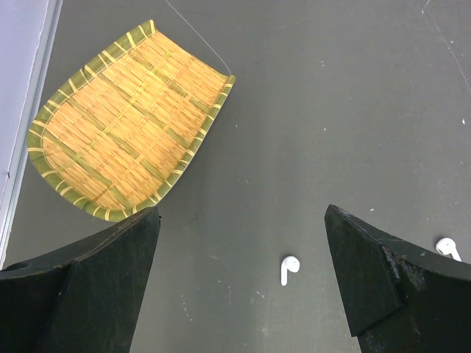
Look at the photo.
side offset from the gripper to the earbud at (x=290, y=264): right: 5.3 centimetres
the woven bamboo tray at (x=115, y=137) distance from fingertips: 24.0 centimetres
forward gap from fingertips along the approach axis to the earbud at (x=290, y=264): 4.5 centimetres
